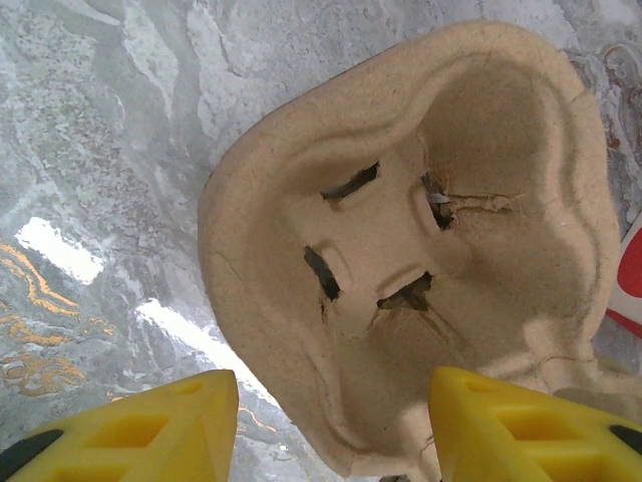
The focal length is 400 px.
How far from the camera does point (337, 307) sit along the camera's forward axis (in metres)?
0.136

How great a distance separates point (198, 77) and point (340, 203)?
0.061 m

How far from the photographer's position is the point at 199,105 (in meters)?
0.128

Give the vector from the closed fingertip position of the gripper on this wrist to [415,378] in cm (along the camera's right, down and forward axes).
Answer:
(2.5, 0.6, 2.4)

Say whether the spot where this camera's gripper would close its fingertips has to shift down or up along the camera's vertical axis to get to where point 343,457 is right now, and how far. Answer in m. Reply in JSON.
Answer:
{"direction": "down", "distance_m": 0.019}

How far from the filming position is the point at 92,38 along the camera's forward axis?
0.382 ft

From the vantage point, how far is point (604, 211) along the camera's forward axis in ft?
0.352

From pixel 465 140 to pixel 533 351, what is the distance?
0.220 ft

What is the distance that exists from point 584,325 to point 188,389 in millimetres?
112

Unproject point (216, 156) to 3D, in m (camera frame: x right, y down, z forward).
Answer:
(-0.037, -0.029, 0.133)

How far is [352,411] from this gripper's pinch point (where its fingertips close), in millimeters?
15

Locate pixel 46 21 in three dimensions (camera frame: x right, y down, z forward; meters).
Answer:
(-0.081, -0.063, 0.112)

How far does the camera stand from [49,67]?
11.5cm

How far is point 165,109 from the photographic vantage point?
0.413ft

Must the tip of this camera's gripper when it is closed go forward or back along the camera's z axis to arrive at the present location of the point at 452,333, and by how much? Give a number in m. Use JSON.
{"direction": "forward", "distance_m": 0.032}

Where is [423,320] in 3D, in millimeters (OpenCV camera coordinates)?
(33, 27, 133)

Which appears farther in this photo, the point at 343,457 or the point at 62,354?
the point at 62,354

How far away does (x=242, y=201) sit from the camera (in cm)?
7.7

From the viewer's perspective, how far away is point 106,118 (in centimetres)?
12.2

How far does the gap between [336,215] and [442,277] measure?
0.046m

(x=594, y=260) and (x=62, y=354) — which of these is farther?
(x=62, y=354)

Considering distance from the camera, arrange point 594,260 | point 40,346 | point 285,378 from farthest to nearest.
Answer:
1. point 40,346
2. point 594,260
3. point 285,378

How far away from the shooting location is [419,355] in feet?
0.405

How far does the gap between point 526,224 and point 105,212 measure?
0.133 m

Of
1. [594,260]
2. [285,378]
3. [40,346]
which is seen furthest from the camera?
[40,346]

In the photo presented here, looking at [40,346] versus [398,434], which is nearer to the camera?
[398,434]

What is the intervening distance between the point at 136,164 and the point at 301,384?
0.292 feet
